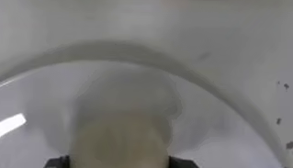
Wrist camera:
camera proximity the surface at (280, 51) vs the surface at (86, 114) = surface at (86, 114)
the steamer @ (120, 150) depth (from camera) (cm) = 22.6
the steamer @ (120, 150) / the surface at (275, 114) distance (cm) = 13.6
